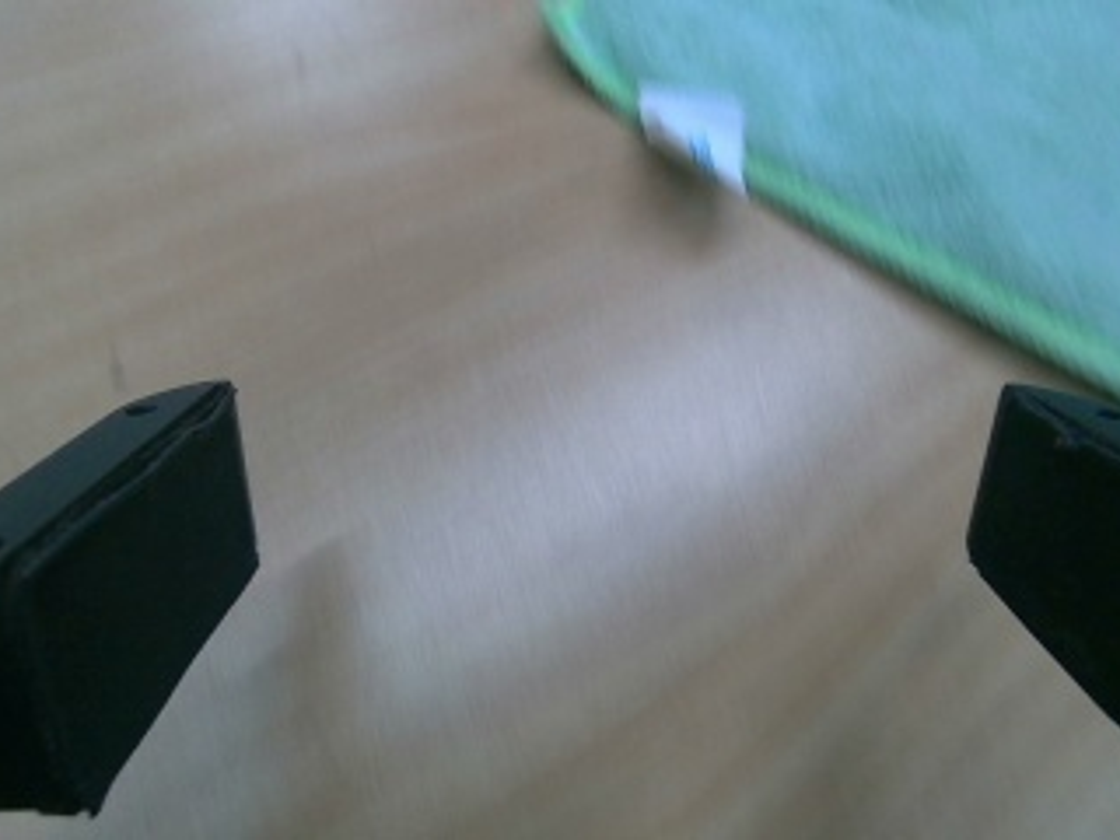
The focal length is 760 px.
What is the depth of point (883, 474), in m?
0.128
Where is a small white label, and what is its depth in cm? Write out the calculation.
Location: (691, 117)
Edge pixels: (649, 138), (743, 138)
Span in the image = 743 - 649 = 94 px
Physical span ≈ 2.0 cm
Distance = focal length · physical span / span in the image = 760 · 2.0 / 94 = 16.2 cm
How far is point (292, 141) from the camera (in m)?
0.152
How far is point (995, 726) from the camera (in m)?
0.111
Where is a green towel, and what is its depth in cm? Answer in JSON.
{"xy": [1041, 148], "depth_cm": 16.4}
